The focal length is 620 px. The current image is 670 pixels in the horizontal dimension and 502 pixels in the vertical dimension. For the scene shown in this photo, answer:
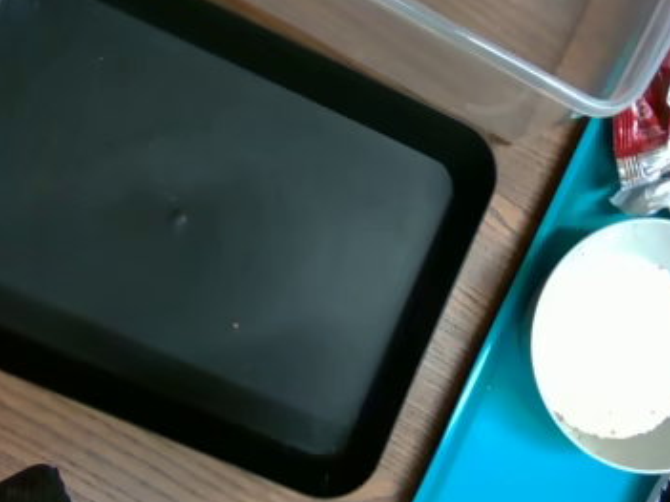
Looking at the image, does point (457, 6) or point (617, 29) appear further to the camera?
point (457, 6)

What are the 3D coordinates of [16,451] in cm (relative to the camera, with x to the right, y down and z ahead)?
(-15.6, 9.8, 30.5)

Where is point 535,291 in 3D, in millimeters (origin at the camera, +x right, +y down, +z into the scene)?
(107, 21, 326)

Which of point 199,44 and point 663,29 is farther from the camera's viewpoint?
point 199,44

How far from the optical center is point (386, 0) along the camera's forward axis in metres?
0.235

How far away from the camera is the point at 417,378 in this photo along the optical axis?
32.2cm

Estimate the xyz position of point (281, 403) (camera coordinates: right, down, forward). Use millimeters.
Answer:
(-27, 78, 313)

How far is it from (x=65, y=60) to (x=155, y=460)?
0.205 m

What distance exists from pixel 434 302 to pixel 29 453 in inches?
8.38

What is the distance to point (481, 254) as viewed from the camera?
0.330m

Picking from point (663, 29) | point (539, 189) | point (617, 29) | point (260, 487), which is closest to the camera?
point (663, 29)

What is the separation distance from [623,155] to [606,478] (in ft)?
0.564

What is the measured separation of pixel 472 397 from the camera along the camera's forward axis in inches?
12.37

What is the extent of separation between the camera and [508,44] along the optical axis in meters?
0.342

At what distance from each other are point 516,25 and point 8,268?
0.293m

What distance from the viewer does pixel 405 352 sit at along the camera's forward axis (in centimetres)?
31.1

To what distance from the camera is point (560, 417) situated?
1.022ft

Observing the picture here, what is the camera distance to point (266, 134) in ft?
1.061

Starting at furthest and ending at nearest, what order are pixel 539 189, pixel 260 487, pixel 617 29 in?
pixel 539 189
pixel 260 487
pixel 617 29

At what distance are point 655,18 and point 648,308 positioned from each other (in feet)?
0.489

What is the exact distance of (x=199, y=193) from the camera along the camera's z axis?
319 millimetres

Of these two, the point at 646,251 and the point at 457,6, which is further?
the point at 457,6

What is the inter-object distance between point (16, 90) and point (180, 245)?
110 mm
